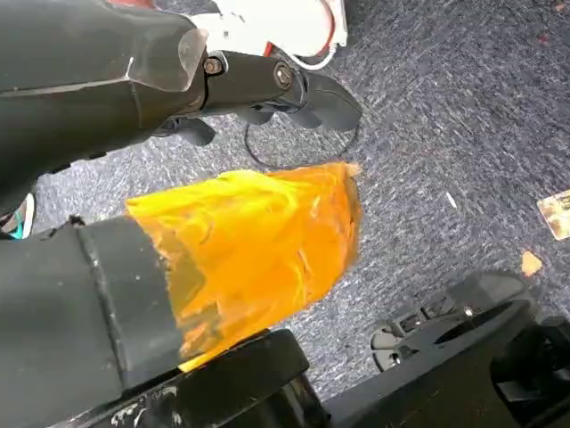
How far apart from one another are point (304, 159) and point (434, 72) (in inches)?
10.30

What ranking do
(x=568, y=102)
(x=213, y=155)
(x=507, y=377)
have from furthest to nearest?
(x=213, y=155) → (x=568, y=102) → (x=507, y=377)

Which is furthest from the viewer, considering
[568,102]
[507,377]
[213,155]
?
[213,155]

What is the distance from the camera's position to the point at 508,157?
0.560 m

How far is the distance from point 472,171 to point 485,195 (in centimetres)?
4.1

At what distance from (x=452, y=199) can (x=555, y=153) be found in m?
0.140

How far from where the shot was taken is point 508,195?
0.556m

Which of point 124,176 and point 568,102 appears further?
point 124,176

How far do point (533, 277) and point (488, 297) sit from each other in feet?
0.201

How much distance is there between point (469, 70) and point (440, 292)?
1.127 ft

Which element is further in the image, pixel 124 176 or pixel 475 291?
pixel 124 176

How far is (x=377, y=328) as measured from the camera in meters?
0.639

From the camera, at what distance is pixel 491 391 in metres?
0.149

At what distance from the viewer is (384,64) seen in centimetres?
67.2

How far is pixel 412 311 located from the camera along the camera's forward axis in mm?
607

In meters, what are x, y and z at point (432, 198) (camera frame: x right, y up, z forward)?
(0.229, 0.024, 0.608)

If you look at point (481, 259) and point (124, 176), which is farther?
point (124, 176)

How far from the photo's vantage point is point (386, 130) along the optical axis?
0.657 meters

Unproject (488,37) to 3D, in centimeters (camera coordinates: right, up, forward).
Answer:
(30.7, 26.8, 59.2)

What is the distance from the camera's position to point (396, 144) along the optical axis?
2.117ft

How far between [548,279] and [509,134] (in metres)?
0.208

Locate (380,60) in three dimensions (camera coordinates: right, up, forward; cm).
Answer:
(16.6, 26.9, 67.7)

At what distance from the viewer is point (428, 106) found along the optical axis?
626 mm
